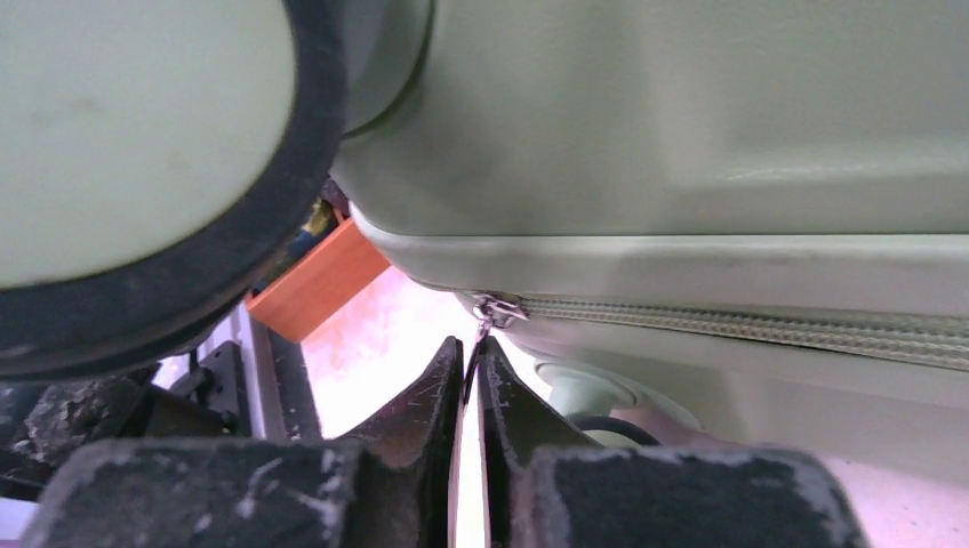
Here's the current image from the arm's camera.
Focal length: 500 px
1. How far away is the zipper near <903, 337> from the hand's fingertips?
Measured at the fingertips, my distance to the zipper near <903, 337> is 10.1 centimetres.
